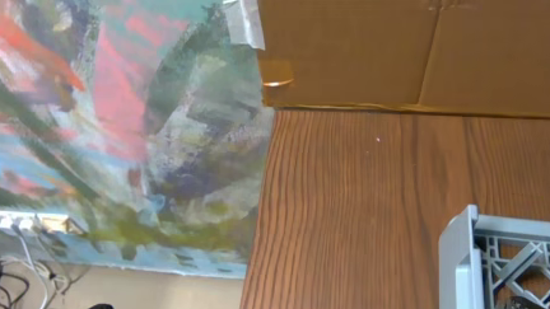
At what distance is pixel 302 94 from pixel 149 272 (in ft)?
3.399

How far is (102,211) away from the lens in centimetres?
103.7

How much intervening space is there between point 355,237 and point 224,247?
70.2cm

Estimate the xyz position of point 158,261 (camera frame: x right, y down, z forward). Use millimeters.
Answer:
(-361, 335, 1297)

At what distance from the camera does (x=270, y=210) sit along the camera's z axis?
50.5 centimetres

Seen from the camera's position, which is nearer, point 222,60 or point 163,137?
point 222,60

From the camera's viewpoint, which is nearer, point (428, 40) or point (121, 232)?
point (428, 40)

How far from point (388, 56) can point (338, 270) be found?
0.262m

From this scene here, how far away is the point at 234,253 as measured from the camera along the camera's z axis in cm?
114.0

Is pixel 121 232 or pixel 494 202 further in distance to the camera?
pixel 121 232

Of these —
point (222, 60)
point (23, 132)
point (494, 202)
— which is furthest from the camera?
point (23, 132)

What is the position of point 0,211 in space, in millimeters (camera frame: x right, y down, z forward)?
(-727, 154, 1132)

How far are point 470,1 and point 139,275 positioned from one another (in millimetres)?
1283

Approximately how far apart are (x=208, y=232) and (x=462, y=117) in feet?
2.289

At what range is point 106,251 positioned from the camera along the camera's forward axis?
1.281m

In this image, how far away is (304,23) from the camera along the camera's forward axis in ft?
1.585

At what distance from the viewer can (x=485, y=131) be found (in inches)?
20.98

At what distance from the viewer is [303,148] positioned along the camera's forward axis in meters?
0.554

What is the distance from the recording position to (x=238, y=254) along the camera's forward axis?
3.752 feet

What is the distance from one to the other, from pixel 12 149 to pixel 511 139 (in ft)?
2.905

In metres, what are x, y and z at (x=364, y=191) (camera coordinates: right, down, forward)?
(0.111, 0.046, 0.504)

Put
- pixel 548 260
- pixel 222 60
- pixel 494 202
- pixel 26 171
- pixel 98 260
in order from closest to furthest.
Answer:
pixel 548 260 < pixel 494 202 < pixel 222 60 < pixel 26 171 < pixel 98 260

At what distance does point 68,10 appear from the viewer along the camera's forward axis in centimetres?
53.8
